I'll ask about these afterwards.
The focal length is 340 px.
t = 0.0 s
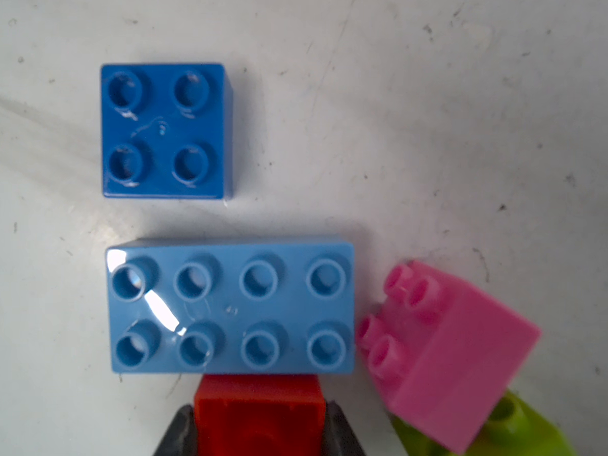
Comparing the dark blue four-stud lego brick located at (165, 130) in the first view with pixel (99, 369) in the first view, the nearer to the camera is the dark blue four-stud lego brick located at (165, 130) in the first view.
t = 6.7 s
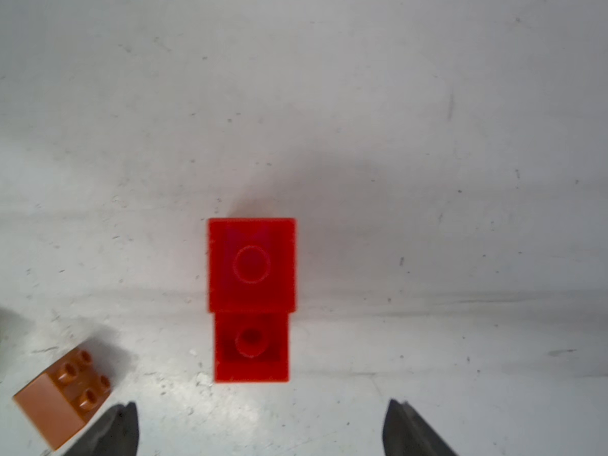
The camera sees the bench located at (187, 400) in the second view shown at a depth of 19 cm.
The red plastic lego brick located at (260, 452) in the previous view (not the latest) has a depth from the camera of 8 cm.
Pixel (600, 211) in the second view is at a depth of 22 cm.
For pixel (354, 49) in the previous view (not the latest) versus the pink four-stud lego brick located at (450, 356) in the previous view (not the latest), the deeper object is pixel (354, 49) in the previous view (not the latest).
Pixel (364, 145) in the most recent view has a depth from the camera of 20 cm.
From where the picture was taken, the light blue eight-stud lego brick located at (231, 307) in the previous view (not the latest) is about 8 cm away.
